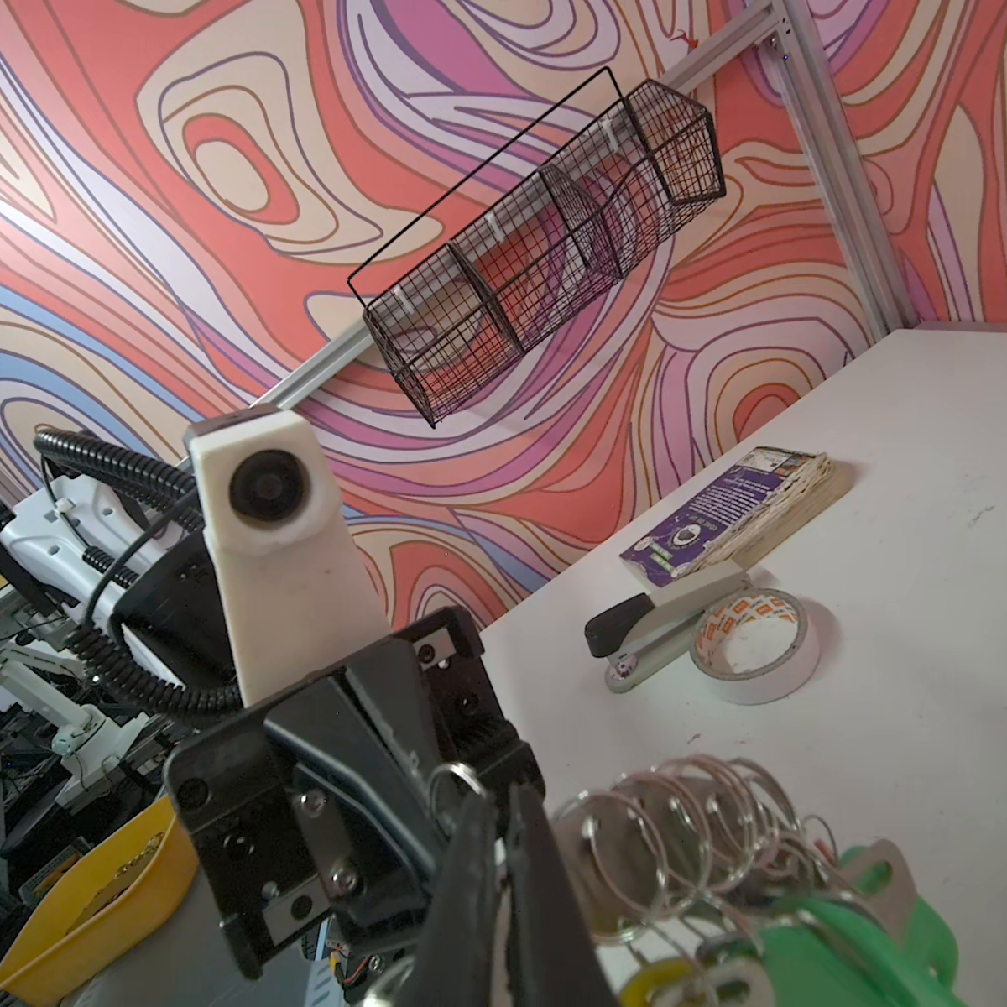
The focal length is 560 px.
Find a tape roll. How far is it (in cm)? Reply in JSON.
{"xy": [756, 648], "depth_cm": 43.4}
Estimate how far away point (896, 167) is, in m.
0.62
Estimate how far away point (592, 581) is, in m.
0.67
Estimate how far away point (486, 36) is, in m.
0.61
